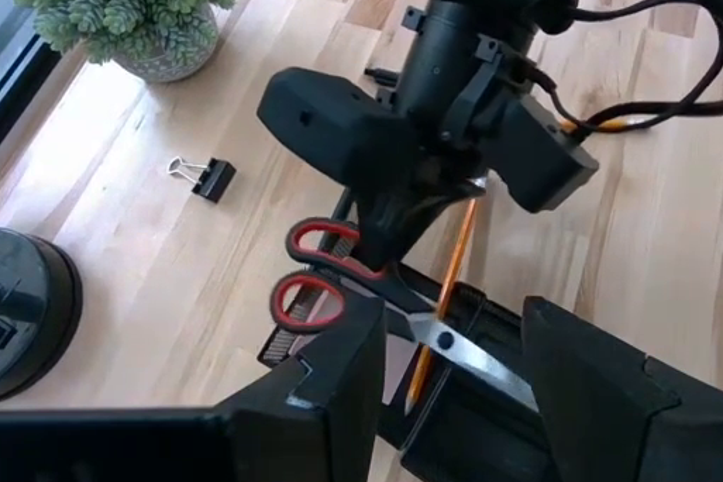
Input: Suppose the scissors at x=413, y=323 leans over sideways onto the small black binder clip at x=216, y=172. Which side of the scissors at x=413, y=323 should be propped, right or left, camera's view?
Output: Left
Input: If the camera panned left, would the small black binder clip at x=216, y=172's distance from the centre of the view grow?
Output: No
